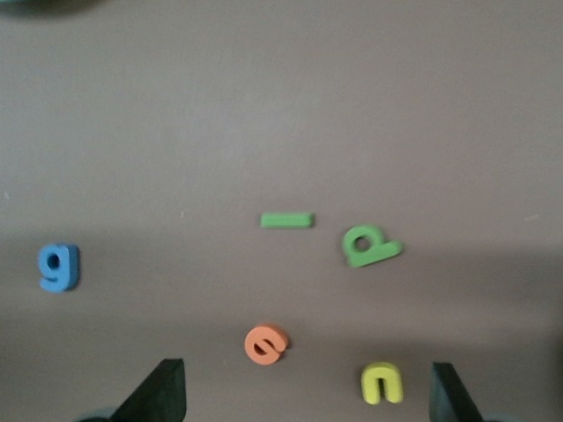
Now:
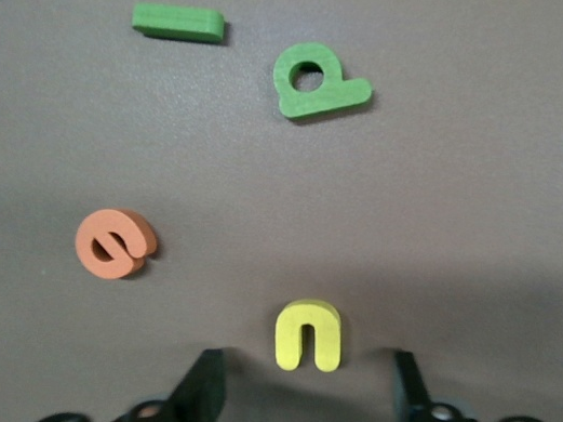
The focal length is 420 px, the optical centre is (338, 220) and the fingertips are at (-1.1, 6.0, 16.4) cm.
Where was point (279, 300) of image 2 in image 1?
[361, 365]
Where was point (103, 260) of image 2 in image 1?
[261, 354]
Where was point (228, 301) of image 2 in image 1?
[333, 369]
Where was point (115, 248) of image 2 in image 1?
[267, 347]
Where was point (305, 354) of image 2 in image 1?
[381, 395]
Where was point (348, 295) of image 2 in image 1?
[402, 358]
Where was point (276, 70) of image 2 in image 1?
[344, 242]
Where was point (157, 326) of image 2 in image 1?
[294, 387]
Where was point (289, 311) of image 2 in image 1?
[368, 371]
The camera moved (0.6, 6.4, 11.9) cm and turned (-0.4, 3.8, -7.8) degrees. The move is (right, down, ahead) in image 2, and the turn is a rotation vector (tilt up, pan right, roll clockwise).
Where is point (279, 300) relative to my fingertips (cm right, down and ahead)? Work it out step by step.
Same point in image 1: (361, 365)
Lens distortion: small
Corrected for the turn = (361, 365) rotated by (0.4, -3.8, 7.8) degrees = (314, 362)
Shift in y = 362 - 300 = 62 px
Pixels from centre = 362 - 220 = 142 px
Depth = (focal length · move down - pixels from centre · move ahead) / shift = (420 · 6.4 - 142 · 11.9) / 62 = (2688 - 1689.8) / 62 = 998.2 / 62 = 16.1 cm
Right of the camera = (x - centre x) · depth / focal length = (279 - 338) · 16.1 / 420 = -2.3 cm
Down from the camera = (y - centre y) · depth / focal length = (300 - 220) · 16.1 / 420 = 3.1 cm
From the fingertips = (right, down, depth) - fingertips = (-2.3, 3.1, 16.1) - (-1.1, 6.0, 16.4) = (-1.2, -2.9, -0.3) cm
Between the fingers? no
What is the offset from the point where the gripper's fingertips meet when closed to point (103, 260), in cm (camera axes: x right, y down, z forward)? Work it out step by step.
Same point in image 1: (261, 354)
Lens distortion: small
Corrected for the turn = (261, 354) rotated by (0.4, -3.8, 7.8) degrees = (214, 339)
Shift in x = 214 - 103 = 111 px
Pixels from centre = 214 - 338 = -124 px
Depth = (focal length · move right - pixels from centre · move ahead) / shift = (420 · 0.6 - (-124) · 11.9) / 111 = (252 - (-1475.6)) / 111 = 1727.6 / 111 = 15.6 cm
Right of the camera ≈ -8.9 cm
Down from the camera ≈ 1.5 cm
From the fingertips = (right, down, depth) - fingertips = (-8.9, 1.5, 15.6) - (-1.1, 6.0, 16.4) = (-7.8, -4.5, -0.8) cm
Between the fingers? no
